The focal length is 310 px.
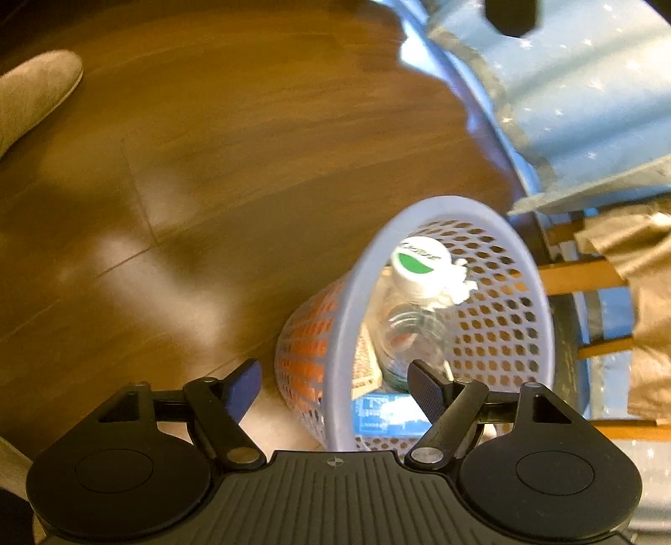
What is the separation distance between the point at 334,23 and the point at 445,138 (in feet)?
1.056

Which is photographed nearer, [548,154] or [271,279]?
[271,279]

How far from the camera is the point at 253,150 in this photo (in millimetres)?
326

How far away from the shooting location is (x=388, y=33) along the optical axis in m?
0.517

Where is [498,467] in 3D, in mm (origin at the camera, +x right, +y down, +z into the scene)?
(31, 34, 48)

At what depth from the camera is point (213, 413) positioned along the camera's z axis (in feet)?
0.228

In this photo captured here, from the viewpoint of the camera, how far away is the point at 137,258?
0.251m

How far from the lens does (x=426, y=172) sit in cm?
47.3

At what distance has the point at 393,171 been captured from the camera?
432 mm

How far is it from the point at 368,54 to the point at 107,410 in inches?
25.06

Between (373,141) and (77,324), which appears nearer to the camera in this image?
(77,324)

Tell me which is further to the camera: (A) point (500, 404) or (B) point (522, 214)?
(B) point (522, 214)

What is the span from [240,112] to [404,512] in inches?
15.81

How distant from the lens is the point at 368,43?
0.471 metres

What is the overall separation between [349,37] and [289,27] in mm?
127

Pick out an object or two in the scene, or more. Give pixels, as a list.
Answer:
- carton (389,412)
- grey shoe (33,92)
- bottle (413,335)

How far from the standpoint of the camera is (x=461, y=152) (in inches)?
21.32

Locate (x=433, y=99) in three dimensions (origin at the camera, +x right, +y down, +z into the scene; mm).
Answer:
(200, -399, 535)
